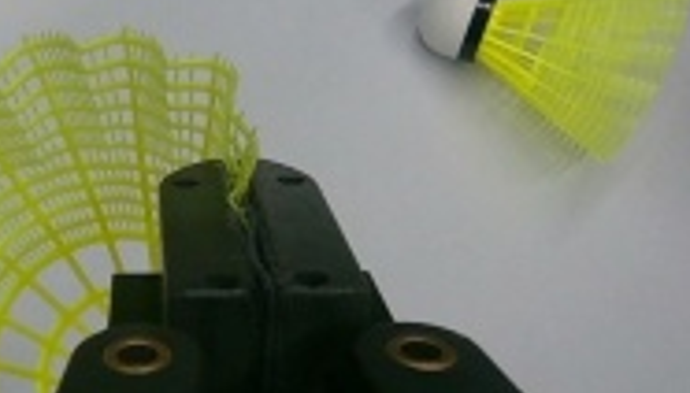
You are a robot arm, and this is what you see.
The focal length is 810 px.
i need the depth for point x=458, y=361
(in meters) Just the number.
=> 0.080
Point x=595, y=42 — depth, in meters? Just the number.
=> 0.302
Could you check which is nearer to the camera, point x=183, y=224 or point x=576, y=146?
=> point x=183, y=224
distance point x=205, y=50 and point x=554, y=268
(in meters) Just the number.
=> 0.148
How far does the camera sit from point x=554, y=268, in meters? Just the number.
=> 0.311
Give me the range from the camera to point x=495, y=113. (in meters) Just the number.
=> 0.326
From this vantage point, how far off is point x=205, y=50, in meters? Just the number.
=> 0.290
